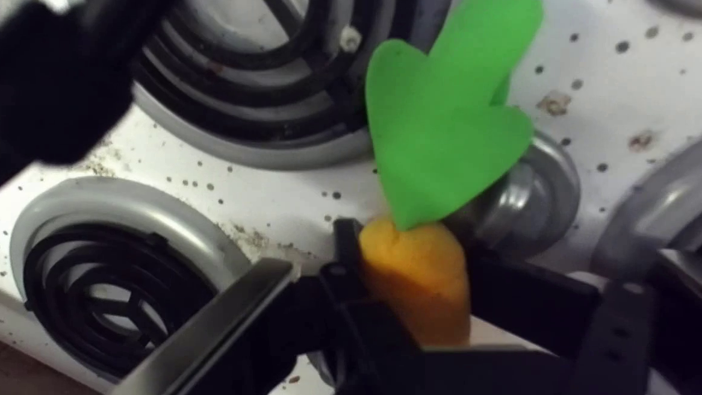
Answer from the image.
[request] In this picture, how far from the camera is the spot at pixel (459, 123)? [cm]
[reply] 12.7
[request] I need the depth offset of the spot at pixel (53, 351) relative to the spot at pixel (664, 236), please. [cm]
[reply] 12.3
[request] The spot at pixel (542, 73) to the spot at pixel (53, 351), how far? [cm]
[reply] 29.8
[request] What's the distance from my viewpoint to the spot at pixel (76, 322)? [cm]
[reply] 21.8
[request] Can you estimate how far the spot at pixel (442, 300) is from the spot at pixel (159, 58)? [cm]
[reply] 12.2
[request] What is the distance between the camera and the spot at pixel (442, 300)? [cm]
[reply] 12.9
